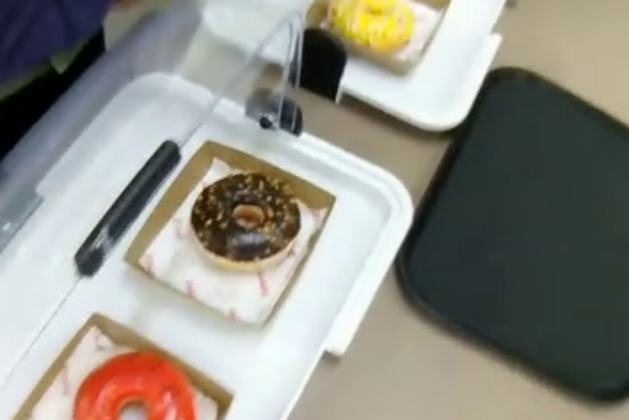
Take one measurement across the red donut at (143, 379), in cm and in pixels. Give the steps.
Actual span ≈ 8.9 cm
Edge pixels: (73, 413), (194, 413)
Span in the image = 194 - 73 = 121 px
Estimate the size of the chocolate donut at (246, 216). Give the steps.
Actual span ≈ 9.1 cm
Edge pixels: (191, 221), (299, 221)
Span in the image = 299 - 191 = 108 px
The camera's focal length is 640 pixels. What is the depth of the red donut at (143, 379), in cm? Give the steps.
Distance = focal length * actual span / span in the image = 640 * 8.9 / 121 = 47.1 cm
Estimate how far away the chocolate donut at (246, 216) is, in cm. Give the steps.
Distance = focal length * actual span / span in the image = 640 * 9.1 / 108 = 53.9 cm
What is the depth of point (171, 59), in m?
0.61
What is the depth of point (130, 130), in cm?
59.4
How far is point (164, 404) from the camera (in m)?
0.46
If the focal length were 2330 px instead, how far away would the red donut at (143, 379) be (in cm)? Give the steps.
Distance = focal length * actual span / span in the image = 2330 * 8.9 / 121 = 171.4 cm
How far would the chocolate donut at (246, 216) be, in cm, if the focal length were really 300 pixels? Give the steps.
Distance = focal length * actual span / span in the image = 300 * 9.1 / 108 = 25.3 cm
